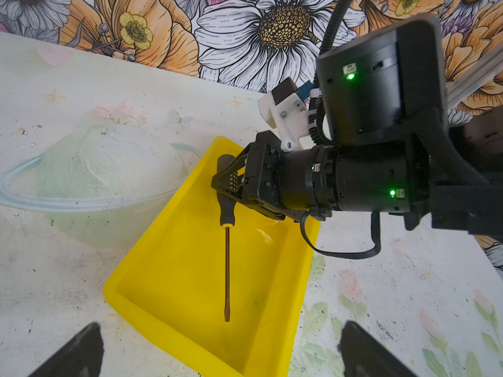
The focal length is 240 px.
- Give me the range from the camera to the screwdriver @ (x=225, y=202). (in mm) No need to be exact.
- 260 mm
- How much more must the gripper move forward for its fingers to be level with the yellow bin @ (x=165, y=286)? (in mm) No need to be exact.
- 148 mm
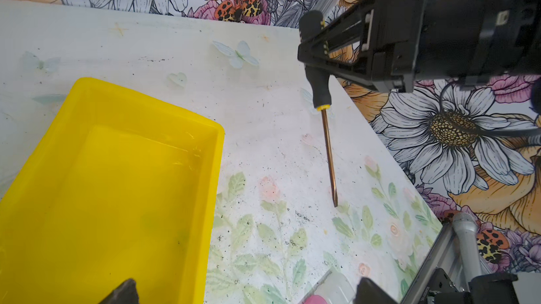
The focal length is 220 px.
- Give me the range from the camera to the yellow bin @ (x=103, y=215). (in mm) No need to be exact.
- 257 mm
